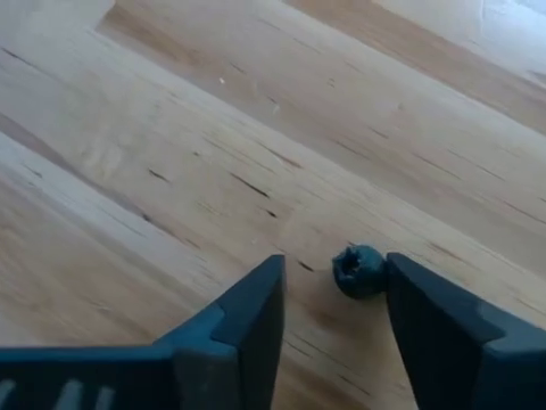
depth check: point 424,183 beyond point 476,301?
yep

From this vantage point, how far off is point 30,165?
12.7cm

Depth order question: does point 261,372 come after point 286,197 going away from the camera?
nope

